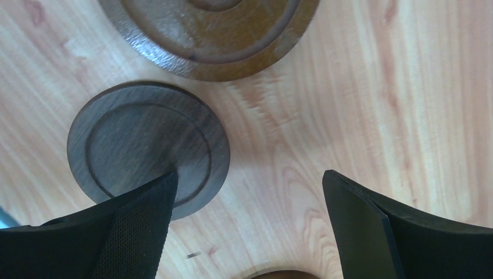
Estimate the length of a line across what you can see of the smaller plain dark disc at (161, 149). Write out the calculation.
Physical size ≈ 8.9 cm
Endpoints: (70, 129), (228, 164)
Apparent size = √((228 - 70)² + (164 - 129)²) = 162 px
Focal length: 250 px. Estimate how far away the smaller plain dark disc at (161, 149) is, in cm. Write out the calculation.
Depth = focal length × physical size / apparent size = 250 × 8.9 / 162 = 13.7 cm
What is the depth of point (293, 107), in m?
0.156
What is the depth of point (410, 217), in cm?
7.8
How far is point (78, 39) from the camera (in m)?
0.122
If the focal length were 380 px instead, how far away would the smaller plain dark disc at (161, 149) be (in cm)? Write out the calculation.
Depth = focal length × physical size / apparent size = 380 × 8.9 / 162 = 20.9 cm
